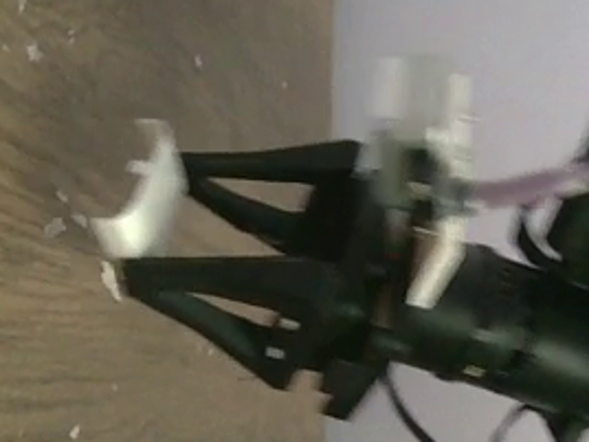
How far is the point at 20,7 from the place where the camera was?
34.0 cm

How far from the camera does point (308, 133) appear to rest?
29.39 inches

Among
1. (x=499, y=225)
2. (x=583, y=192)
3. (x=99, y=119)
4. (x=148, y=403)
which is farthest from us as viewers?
(x=499, y=225)

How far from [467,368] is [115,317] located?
16.3cm

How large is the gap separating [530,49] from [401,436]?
0.391 m

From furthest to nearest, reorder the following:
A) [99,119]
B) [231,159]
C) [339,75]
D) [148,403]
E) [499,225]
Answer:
[339,75] → [499,225] → [148,403] → [99,119] → [231,159]

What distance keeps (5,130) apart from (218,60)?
0.235m

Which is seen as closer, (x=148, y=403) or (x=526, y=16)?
(x=148, y=403)

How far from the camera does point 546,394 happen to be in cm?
34.8

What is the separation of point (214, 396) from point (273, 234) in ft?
0.560

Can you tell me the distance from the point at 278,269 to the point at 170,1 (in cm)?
21.8

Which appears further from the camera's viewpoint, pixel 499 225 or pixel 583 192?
pixel 499 225

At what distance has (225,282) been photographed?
0.315 meters

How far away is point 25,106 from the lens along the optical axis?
339mm

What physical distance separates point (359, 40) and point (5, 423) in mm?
645

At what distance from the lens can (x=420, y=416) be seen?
0.785m

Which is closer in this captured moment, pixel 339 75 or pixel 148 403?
pixel 148 403

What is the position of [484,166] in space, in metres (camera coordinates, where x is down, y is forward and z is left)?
(-0.052, 0.824, -0.183)

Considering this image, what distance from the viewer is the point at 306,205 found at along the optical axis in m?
0.369

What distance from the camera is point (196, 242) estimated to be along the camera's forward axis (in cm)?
49.8

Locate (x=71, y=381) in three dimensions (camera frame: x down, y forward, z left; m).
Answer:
(0.067, 0.360, 0.092)

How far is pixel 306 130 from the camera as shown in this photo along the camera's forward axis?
739 mm

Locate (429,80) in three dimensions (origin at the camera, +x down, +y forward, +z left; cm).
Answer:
(-4.7, 29.5, -4.6)
